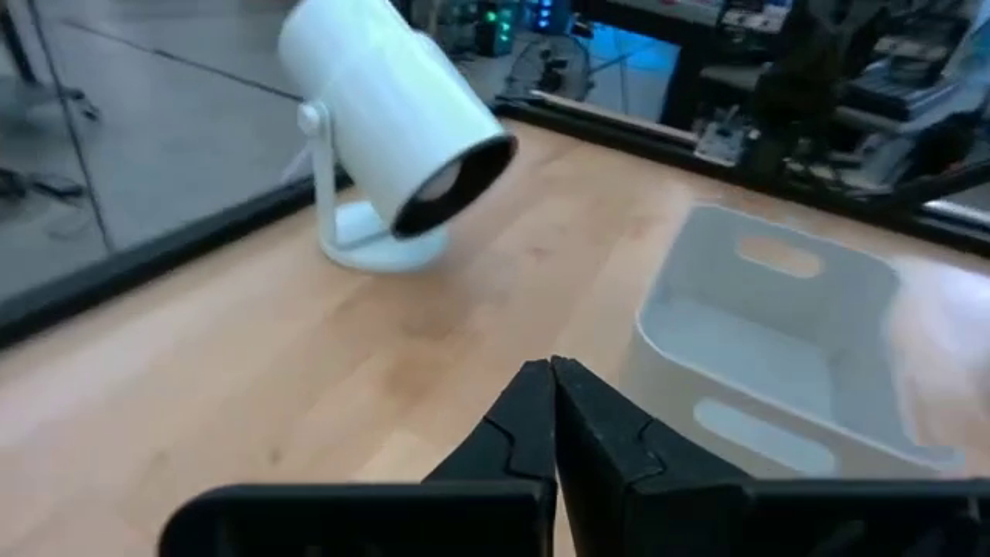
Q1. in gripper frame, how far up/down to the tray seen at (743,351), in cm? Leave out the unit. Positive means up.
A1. -11.4

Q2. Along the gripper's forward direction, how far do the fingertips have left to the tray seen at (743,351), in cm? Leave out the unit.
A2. 22.6

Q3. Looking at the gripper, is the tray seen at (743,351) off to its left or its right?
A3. right

